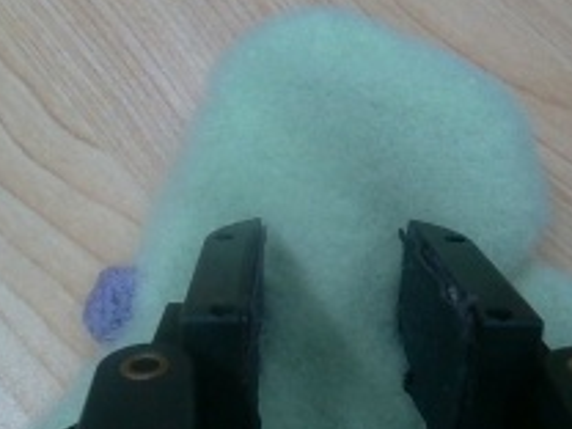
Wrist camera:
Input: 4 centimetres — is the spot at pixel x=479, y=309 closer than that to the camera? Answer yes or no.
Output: No
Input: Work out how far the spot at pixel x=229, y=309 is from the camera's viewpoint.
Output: Approximately 6.5 centimetres
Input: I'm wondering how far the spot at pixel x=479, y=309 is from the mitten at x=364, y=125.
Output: Approximately 4.2 centimetres
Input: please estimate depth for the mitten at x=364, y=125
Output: Approximately 9.9 centimetres
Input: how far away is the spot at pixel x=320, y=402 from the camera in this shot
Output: Approximately 8.5 centimetres
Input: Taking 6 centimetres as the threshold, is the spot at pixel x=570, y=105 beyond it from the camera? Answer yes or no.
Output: Yes
